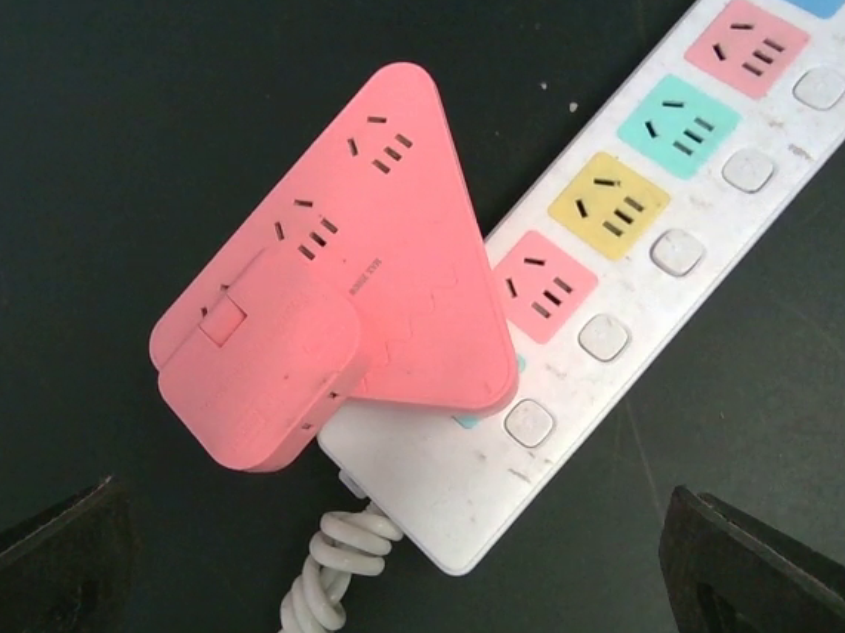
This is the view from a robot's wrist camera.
Operator: Which image half, right or left, should the arm drop a lid in so it is on the other side from the pink block at <751, 45>?
(a) right
(b) left
Robot: b
Operator: If the image is given a quarter turn counterclockwise, would the pink block at <751, 45> end up below or above the socket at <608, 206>?
(a) above
(b) below
Robot: a
Operator: Which way could the socket slide in the image and risk hitting the pink adapter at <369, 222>, right or left?
(a) right
(b) left
Robot: b
Operator: Suppose the photo is turned upside down. Does the pink block at <751, 45> end up nearer the bottom than the socket?
(a) yes
(b) no
Robot: a
